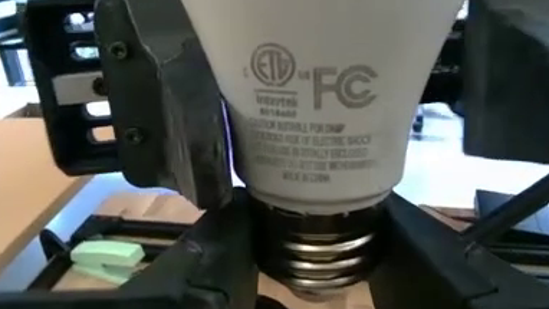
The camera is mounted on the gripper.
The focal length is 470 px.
Any idea how far the surface at (x=506, y=201) is from the surface at (x=229, y=0) in centimetres?
63.3
How far is the surface at (x=424, y=291) from me, looking through this camera in centimetres?
7.1
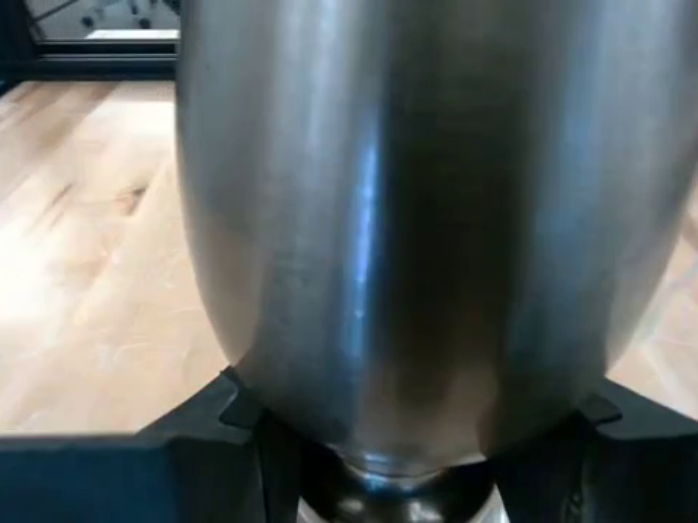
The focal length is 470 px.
Any idea how far the surface at (x=51, y=501) is from the surface at (x=150, y=352) in centimetres?
14.8
How far is the surface at (x=694, y=361) from me, looking through this camera in centimetres?
17.9
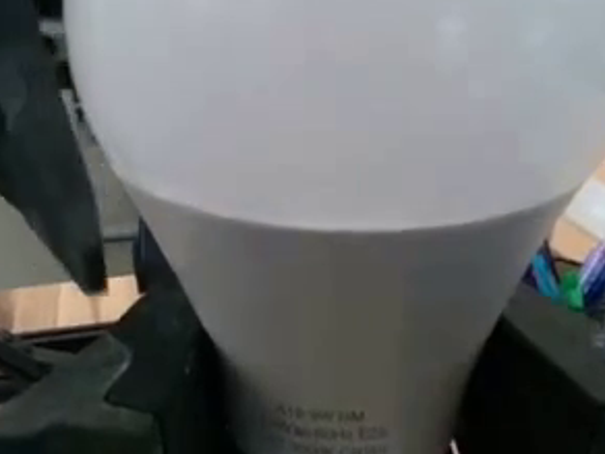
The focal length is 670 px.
Any idea how far the surface at (x=54, y=316) is from the surface at (x=166, y=179) in centimetres?
66.6
How far is the surface at (x=166, y=179) from me, looking through this camera in centimetres?
6.1
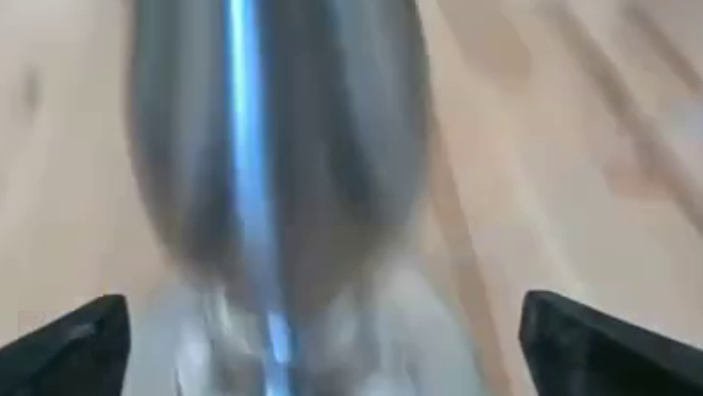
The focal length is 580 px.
Any idea how far the surface at (x=538, y=315) is from the surface at (x=277, y=48) in centimetres?
6.7
How far is the surface at (x=631, y=258) from me, looking through this camera in centimetres?
26.5
